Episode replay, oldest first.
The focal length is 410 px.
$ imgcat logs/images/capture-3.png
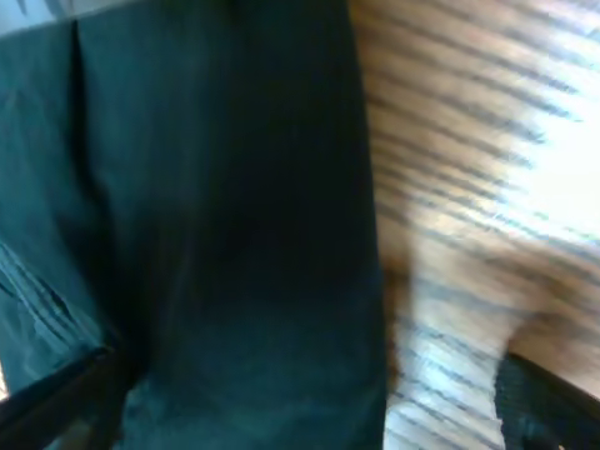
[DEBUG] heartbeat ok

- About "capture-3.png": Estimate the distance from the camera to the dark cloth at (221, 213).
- About 3.8 in
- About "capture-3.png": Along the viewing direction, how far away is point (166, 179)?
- About 3.9 in
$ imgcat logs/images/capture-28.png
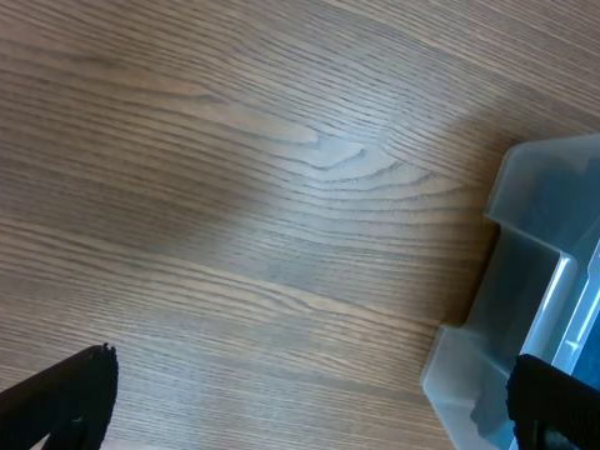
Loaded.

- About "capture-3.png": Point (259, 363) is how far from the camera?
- About 4.1 in
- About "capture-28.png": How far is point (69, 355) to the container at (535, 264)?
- About 13.8 in
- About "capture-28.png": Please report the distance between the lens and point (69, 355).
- About 12.2 in
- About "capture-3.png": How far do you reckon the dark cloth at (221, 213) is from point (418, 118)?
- About 1.9 in
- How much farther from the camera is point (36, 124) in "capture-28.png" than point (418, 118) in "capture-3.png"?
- 7.4 in
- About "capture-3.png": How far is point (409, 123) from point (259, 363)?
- About 2.7 in
